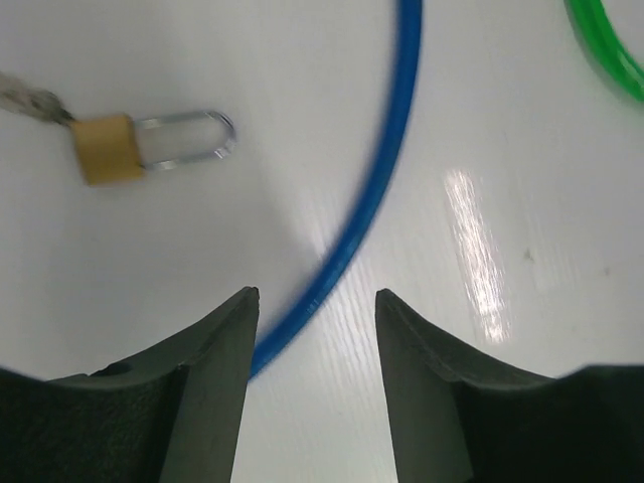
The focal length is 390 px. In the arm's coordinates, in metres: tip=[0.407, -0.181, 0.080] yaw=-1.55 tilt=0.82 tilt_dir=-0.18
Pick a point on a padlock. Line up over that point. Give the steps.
Padlock: pixel (108, 153)
Where the gripper would land: (291, 272)
Error right in the picture ≈ -0.087 m
Error up in the picture ≈ 0.060 m
Picture right, in the arm's axes = (cos(yaw), sin(yaw)) = (cos(-1.55), sin(-1.55)) = (0.021, -1.000)
Picture up, in the arm's axes = (-sin(yaw), cos(yaw)) = (1.000, 0.021)
Move = error right × picture right + error up × picture up = -0.087 × (0.021, -1.000) + 0.060 × (1.000, 0.021) = (0.058, 0.088) m
Goal = tip + move = (0.407, -0.181) + (0.058, 0.088) = (0.465, -0.093) m
Distance to move = √(0.058² + 0.088²) = 0.105 m
Lined up already (within 0.02 m)? 0.105 ≥ 0.02, so no
